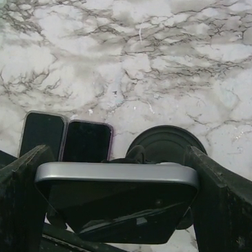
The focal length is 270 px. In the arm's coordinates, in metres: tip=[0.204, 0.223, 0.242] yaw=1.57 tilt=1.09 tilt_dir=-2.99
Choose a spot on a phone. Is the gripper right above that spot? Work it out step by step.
Phone: at (116, 199)
Where the gripper would land: (175, 165)
Offset right in the picture ≈ 0.005 m, ignoring height (the point only appears left of the landing spot because of the viewpoint)
Offset up in the picture ≈ -0.023 m
Picture right, in the arm's axes = (cos(yaw), sin(yaw)) = (cos(1.57), sin(1.57)) = (0.001, 1.000)
Picture up, in the arm's axes = (-sin(yaw), cos(yaw)) = (-1.000, 0.001)
Move = offset right * picture right + offset up * picture up = 0.005 * (0.001, 1.000) + (-0.023) * (-1.000, 0.001) = (0.023, 0.005) m
Goal = tip + move = (0.204, 0.223) + (0.023, 0.005) = (0.227, 0.228) m
Length of the move = sqrt(0.023^2 + 0.005^2) = 0.024 m
Lined up (within 0.02 m)? 0.024 >= 0.02, so no
